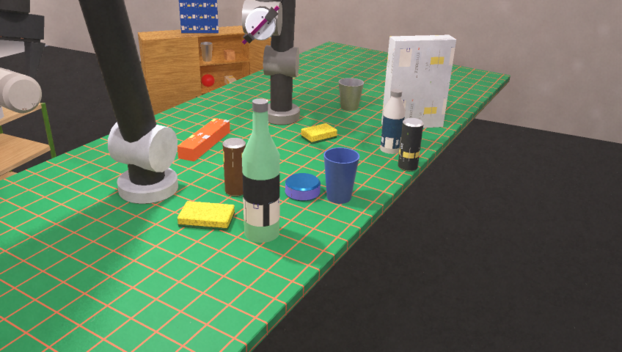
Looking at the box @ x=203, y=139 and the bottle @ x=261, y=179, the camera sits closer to the bottle.
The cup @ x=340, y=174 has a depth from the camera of one hundred twenty-nine centimetres.
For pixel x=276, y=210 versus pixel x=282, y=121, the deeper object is pixel x=282, y=121.
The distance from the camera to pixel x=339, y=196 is one hundred thirty-two centimetres.
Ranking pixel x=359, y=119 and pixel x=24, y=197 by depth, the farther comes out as pixel x=359, y=119.
